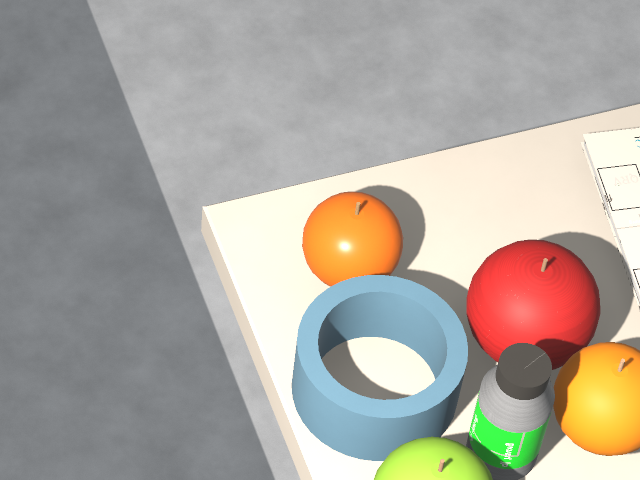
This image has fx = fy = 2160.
1. Determine whether the point at (190,281) is positioned at a distance of less than 3 ft from the camera.
no
2. How far does the camera sit from the bottle located at (513,412)?
roughly 4.0 ft
3. closer one? the point at (394,442) / the point at (333,114)
the point at (394,442)
4. Say which is nearer to the lens: the point at (151,461) or the point at (455,235).
the point at (455,235)
